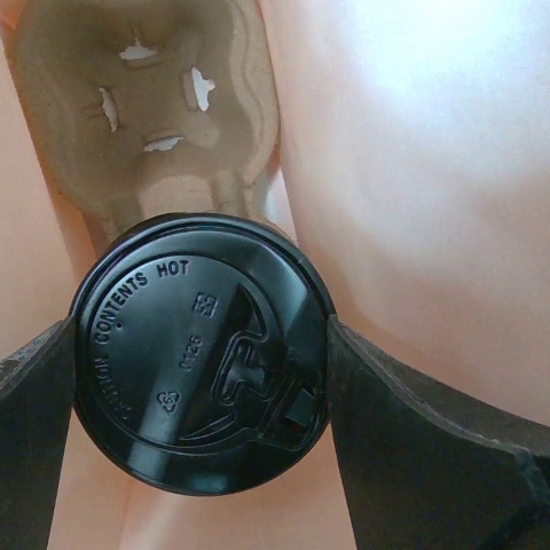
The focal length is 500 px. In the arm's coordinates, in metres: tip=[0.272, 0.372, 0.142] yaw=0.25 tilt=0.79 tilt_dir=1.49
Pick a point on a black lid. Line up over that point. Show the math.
Black lid: at (201, 308)
Going straight down, the gripper lands at: (201, 331)
Error right in the picture ≈ -0.003 m
Error up in the picture ≈ 0.009 m
Picture right, in the arm's axes = (cos(yaw), sin(yaw)) = (cos(0.25), sin(0.25)) = (0.969, 0.247)
Picture up, in the arm's axes = (-sin(yaw), cos(yaw)) = (-0.247, 0.969)
Move = error right × picture right + error up × picture up = -0.003 × (0.969, 0.247) + 0.009 × (-0.247, 0.969) = (-0.005, 0.008) m
New position = tip + move = (0.272, 0.372) + (-0.005, 0.008) = (0.267, 0.380) m
Distance to move = √((-0.005)² + 0.008²) = 0.009 m
Lined up to begin with (within 0.02 m)? 0.009 < 0.02, so yes
